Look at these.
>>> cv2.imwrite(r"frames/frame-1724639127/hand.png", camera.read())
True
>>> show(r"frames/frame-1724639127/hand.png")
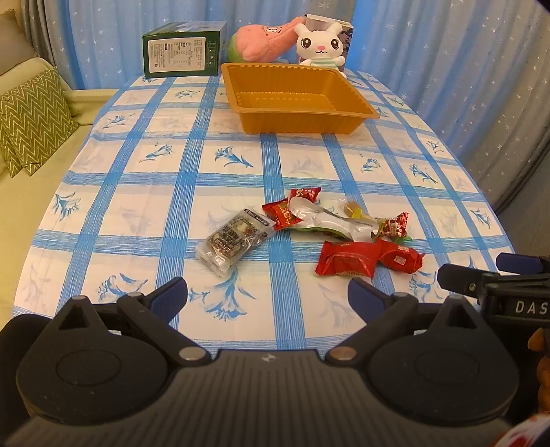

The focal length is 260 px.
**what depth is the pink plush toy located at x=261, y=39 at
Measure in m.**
0.564 meters

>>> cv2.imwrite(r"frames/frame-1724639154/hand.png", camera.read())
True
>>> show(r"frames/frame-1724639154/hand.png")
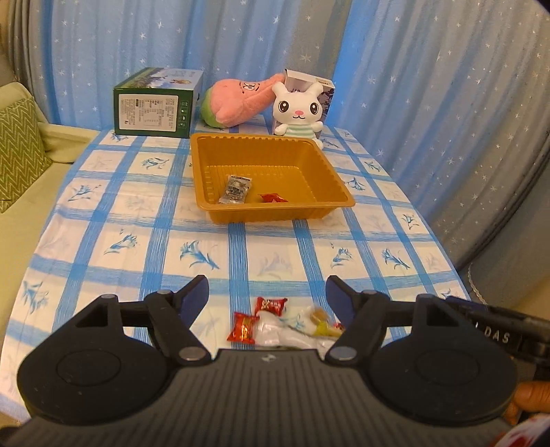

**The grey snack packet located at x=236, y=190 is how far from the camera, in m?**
0.448 meters

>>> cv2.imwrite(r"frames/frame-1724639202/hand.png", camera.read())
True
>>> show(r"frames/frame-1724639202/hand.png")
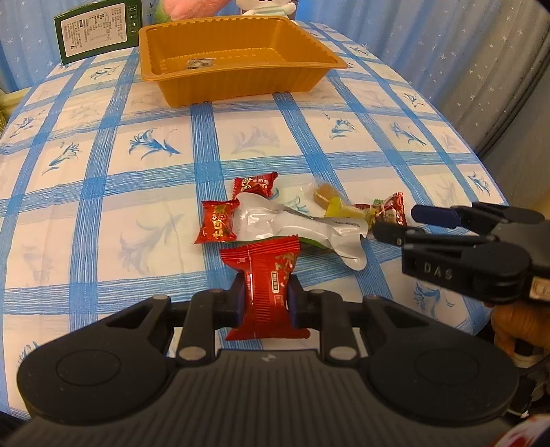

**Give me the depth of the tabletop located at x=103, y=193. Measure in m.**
0.205 meters

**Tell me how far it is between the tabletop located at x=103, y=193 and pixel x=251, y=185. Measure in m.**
0.145 meters

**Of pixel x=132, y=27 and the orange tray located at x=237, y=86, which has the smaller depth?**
the orange tray located at x=237, y=86

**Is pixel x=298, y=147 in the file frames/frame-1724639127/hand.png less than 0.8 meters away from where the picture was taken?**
yes

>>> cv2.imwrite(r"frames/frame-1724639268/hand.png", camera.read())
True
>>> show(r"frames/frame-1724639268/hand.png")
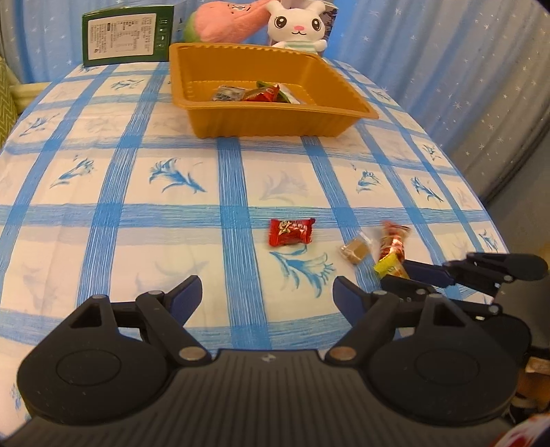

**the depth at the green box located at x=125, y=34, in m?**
0.338 meters

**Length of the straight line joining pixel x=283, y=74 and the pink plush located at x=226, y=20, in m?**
0.206 meters

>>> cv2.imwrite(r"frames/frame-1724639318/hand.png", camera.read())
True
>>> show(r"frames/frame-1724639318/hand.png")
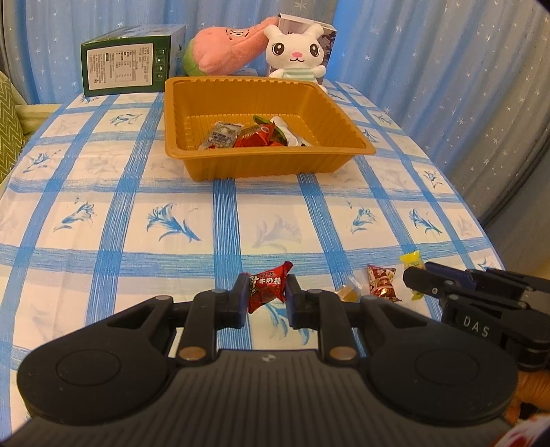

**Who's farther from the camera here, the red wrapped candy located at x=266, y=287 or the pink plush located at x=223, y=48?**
the pink plush

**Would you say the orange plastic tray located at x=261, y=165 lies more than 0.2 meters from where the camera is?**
yes

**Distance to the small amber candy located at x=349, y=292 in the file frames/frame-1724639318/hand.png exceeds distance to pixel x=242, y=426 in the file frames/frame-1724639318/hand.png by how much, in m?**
0.197 meters

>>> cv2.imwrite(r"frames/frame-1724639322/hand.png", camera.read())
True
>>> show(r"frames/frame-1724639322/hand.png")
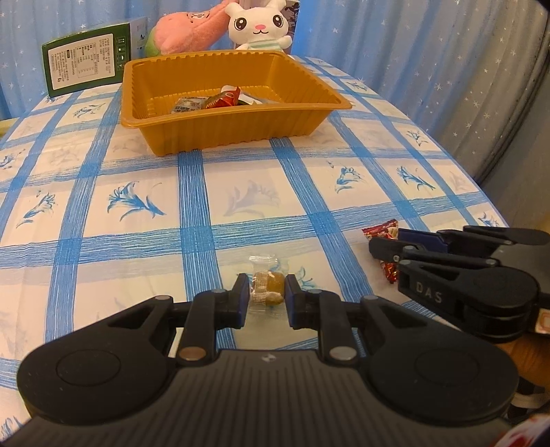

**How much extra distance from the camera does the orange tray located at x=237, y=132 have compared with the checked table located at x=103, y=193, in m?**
0.063 meters

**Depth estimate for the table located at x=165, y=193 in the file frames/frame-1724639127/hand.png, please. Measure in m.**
0.315 meters

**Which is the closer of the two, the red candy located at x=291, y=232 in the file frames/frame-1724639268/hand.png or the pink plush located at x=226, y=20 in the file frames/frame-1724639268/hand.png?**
the red candy

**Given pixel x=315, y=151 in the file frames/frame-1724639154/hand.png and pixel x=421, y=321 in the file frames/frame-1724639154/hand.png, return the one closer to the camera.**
pixel x=421, y=321 in the file frames/frame-1724639154/hand.png

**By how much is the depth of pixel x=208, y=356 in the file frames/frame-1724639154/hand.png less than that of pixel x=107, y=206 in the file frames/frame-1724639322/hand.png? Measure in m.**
0.147 meters

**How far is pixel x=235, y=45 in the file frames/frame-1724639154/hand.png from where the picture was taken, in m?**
0.724 meters

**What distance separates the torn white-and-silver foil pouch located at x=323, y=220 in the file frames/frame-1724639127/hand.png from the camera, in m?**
0.296 meters

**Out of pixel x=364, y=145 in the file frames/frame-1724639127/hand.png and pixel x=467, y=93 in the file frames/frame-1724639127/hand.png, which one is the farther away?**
pixel x=467, y=93 in the file frames/frame-1724639127/hand.png

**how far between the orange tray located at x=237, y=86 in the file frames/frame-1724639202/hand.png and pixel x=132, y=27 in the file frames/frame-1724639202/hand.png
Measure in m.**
0.337 meters

